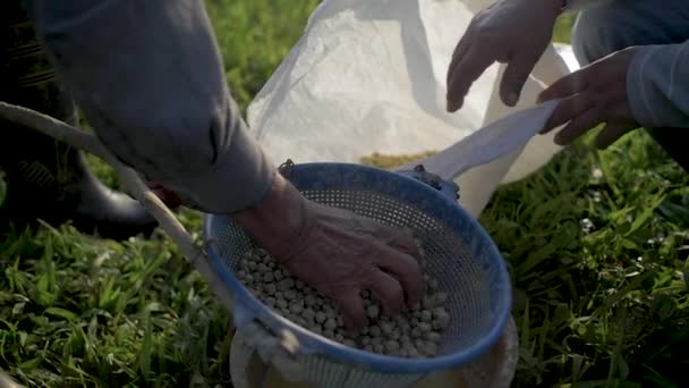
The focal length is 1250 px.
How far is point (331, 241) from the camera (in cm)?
135.4
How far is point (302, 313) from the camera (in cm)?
141.5
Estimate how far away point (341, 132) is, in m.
1.809
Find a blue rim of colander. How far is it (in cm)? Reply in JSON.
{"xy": [356, 353], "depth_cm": 123.4}
